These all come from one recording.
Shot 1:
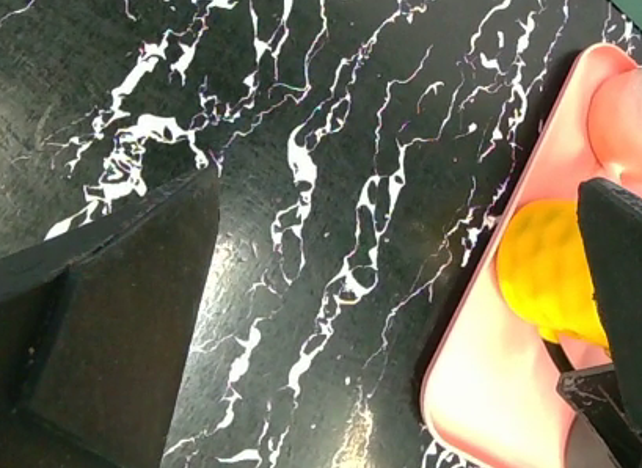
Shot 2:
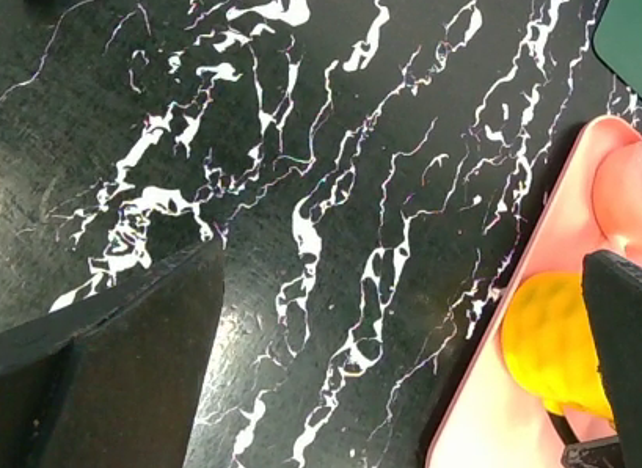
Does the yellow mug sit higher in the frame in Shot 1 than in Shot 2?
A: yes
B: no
A: yes
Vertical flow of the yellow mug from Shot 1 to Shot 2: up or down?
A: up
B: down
B: down
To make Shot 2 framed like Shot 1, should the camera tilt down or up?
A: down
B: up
A: down
